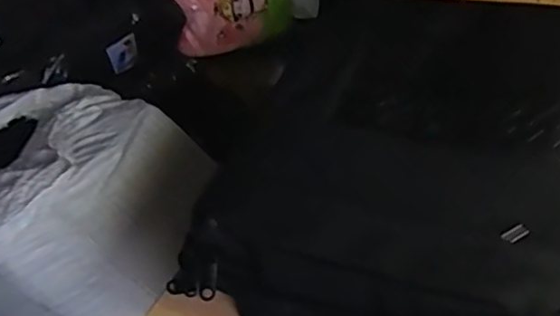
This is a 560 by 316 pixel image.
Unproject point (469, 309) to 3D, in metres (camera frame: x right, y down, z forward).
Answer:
(0.115, 0.092, 0.363)

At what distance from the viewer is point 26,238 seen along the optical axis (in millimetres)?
664

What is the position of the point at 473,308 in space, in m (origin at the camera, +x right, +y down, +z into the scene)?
(0.117, 0.091, 0.362)

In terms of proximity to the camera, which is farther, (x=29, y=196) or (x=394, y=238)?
(x=29, y=196)

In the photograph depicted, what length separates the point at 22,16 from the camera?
0.985m

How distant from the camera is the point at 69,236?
68.3cm

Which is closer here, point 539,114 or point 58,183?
point 539,114

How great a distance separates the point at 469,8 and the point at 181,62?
2.397ft

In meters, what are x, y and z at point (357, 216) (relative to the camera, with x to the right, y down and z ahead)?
(0.053, 0.039, 0.409)

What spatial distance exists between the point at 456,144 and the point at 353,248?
0.464 feet

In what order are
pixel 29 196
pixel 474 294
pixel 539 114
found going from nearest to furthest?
1. pixel 474 294
2. pixel 539 114
3. pixel 29 196

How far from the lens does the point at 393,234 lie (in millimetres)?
399

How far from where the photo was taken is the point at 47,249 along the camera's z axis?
2.223 feet

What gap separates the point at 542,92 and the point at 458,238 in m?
0.185

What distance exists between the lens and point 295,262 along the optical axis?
15.66 inches

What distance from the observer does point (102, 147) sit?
2.424ft

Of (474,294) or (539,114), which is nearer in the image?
(474,294)

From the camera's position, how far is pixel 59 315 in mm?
678

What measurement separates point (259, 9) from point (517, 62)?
824 millimetres

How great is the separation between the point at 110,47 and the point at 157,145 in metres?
0.409

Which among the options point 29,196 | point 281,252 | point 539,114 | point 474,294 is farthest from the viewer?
point 29,196

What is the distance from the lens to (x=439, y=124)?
0.492 m

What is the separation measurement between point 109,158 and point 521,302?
51.4 cm
